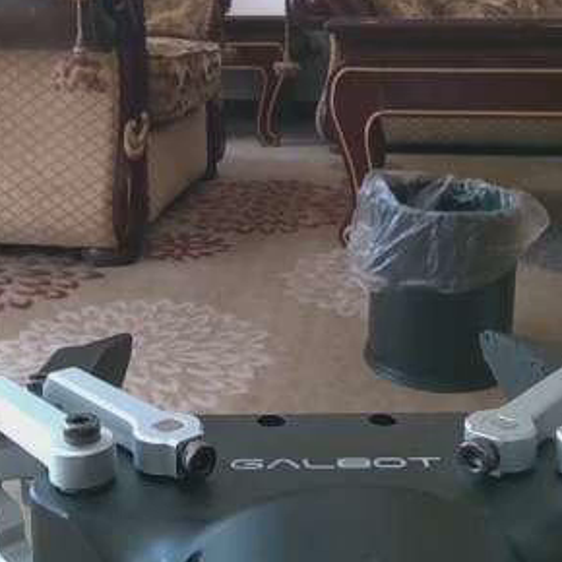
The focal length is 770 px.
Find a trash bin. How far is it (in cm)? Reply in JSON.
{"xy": [437, 241], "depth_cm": 105.0}
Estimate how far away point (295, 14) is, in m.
2.789
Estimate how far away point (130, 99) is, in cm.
159.5
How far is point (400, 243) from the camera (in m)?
1.067
